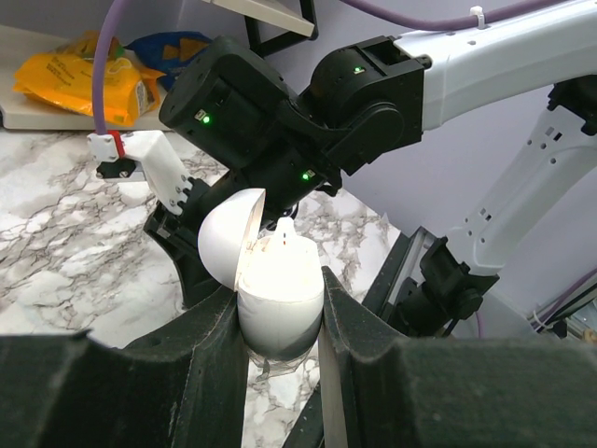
the point at column 246, row 330 depth from viewpoint (inches): 3.9
the point at column 388, row 357 range from camera (inches): 1.6
measured depth of the point at column 345, row 110 (inches): 9.4
